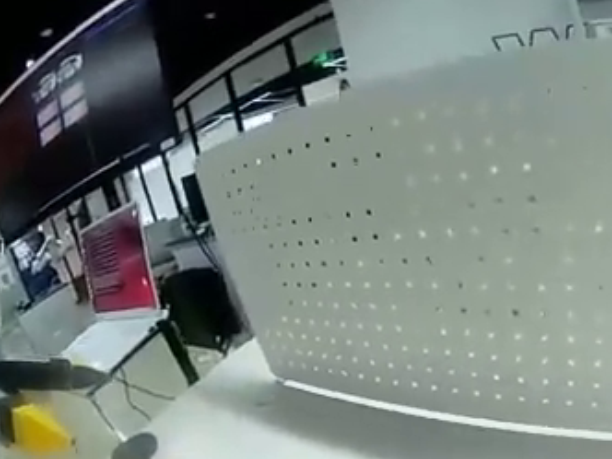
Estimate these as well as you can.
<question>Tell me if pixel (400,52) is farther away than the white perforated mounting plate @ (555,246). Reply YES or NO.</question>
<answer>YES</answer>
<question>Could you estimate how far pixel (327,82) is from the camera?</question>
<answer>about 13.0 feet</answer>
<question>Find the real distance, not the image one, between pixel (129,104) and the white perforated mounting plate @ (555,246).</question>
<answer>about 2.4 feet</answer>
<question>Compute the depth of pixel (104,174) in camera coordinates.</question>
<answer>about 2.3 feet</answer>
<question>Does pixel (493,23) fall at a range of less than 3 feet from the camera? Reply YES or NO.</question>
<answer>NO</answer>
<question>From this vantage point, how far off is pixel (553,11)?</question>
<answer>about 6.4 feet</answer>
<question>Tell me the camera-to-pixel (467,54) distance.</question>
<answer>about 8.1 feet</answer>
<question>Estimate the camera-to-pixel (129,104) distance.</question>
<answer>about 2.2 feet</answer>
